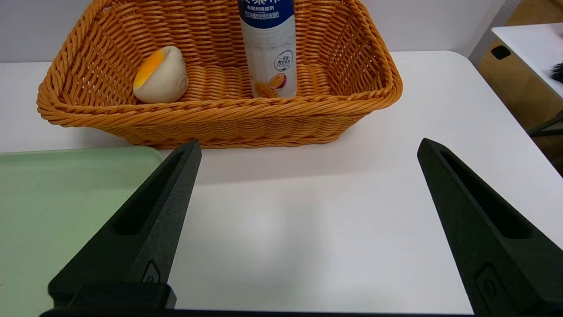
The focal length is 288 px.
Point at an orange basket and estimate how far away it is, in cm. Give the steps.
Pixel: (219, 119)
Opposite edges: (46, 74), (399, 74)
Size in pixels = 399 - 46 = 353 px
Real size: about 30.0 cm
Distance from the camera = focal length * real size / size in pixels = 288 * 30.0 / 353 = 24.5 cm
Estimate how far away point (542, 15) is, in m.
1.967
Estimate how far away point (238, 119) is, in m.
0.250
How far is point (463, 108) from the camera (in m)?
0.374
